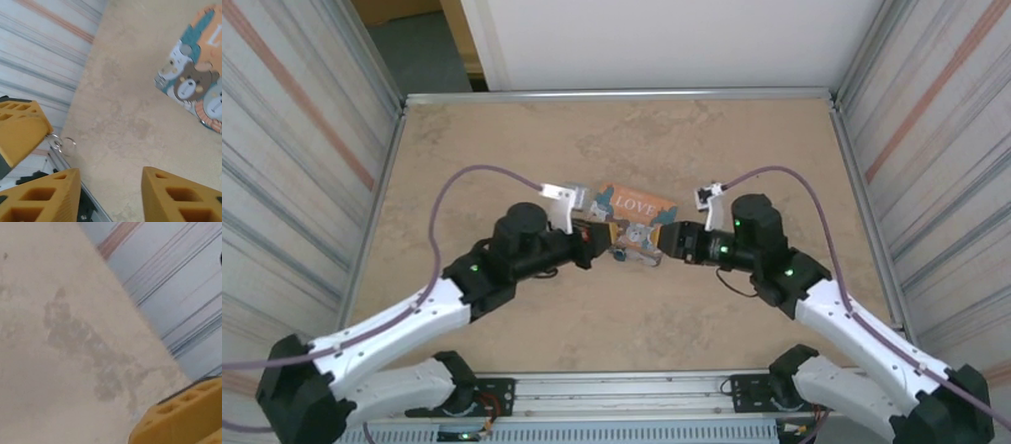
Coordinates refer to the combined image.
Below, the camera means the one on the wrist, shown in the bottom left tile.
The range from the camera to the spot at (157,243) is 74.7 cm.
The z-distance from the camera to the spot at (83,357) is 52.4 cm.
The camera sees the spot at (179,371) at a depth of 67.0 cm.
The image puts the spot at (108,325) at a depth of 60.9 cm.
Relative to the camera, the spot at (127,245) sits at a depth of 77.2 cm.
Checking the spot at (116,242) against the spot at (127,398), the one with less depth is the spot at (127,398).
